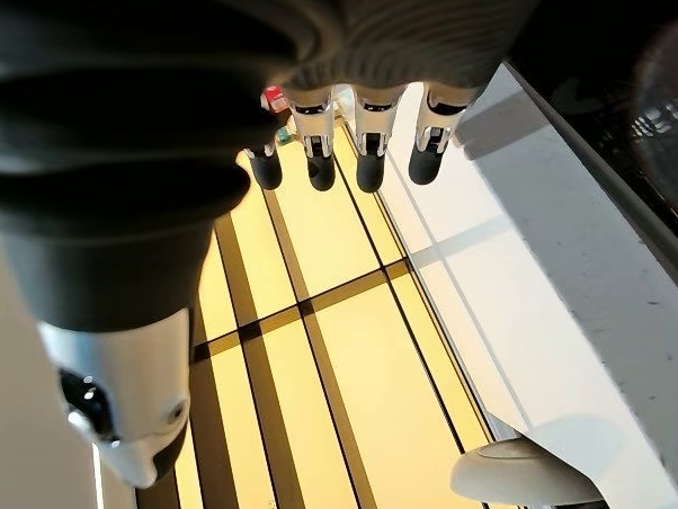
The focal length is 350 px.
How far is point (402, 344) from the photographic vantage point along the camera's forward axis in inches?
35.87

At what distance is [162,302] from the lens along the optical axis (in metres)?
0.076

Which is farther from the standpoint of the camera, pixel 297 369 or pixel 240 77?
pixel 297 369

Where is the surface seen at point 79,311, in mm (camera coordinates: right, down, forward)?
(-53, 12, 69)

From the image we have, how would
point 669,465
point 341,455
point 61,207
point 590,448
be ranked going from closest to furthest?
point 61,207 → point 669,465 → point 590,448 → point 341,455

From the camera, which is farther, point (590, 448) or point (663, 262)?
point (590, 448)

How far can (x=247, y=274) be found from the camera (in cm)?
104.8

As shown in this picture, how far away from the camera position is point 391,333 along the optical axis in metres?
0.924

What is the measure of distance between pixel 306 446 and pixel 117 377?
0.906 meters

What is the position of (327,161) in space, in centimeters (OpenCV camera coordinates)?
(-0.6, -4.4, 17.4)

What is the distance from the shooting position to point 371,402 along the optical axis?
87.6 centimetres

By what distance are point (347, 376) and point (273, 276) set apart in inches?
13.94

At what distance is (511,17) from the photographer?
83 mm

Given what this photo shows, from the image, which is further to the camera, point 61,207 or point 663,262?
point 663,262

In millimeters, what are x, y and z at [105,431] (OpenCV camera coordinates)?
(-57, 43, 81)

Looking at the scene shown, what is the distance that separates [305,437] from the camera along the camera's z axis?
2.852 feet

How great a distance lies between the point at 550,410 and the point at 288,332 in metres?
0.801

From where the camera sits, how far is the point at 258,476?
850 millimetres

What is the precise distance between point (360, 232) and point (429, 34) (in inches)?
37.51

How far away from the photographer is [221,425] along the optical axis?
0.909m

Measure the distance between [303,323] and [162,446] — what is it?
2.934 ft

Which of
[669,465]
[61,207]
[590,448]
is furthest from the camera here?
[590,448]

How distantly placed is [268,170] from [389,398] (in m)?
0.821
